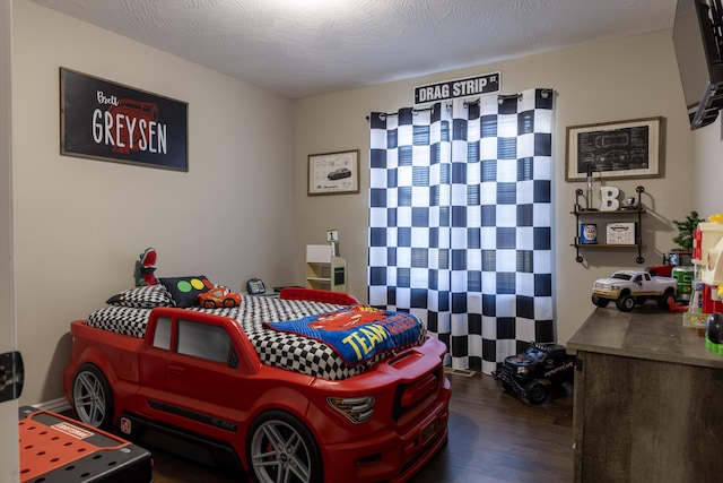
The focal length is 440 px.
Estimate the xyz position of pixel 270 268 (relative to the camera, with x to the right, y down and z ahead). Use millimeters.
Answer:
(-915, 273, 4477)

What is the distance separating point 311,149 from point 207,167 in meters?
1.19

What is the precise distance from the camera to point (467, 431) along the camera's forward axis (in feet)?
8.43

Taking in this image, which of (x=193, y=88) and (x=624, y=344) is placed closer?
(x=624, y=344)

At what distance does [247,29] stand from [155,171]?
1276mm

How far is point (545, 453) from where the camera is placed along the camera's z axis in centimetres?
232

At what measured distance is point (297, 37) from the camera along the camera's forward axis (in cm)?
322

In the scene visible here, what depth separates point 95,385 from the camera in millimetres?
2607

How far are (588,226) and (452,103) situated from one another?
1489mm

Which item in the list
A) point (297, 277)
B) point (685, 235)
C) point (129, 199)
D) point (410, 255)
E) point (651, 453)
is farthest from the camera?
point (297, 277)

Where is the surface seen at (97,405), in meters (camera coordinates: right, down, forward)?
(-1.53, 0.95, 2.58)

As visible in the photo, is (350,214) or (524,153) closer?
(524,153)

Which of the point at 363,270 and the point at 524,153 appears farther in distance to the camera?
the point at 363,270

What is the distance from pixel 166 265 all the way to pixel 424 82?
2.70m

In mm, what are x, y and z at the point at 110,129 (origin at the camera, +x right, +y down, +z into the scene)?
(-1768, -787, 3129)

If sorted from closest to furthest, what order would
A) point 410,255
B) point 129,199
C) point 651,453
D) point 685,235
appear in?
point 651,453 < point 685,235 < point 129,199 < point 410,255

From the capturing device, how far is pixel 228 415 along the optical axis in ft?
6.55

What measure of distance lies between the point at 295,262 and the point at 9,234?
417 centimetres

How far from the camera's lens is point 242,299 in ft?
10.5

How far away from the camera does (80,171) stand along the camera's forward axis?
298cm

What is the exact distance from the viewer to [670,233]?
10.2 feet

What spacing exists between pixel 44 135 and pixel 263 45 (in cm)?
160

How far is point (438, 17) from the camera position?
2.91 m
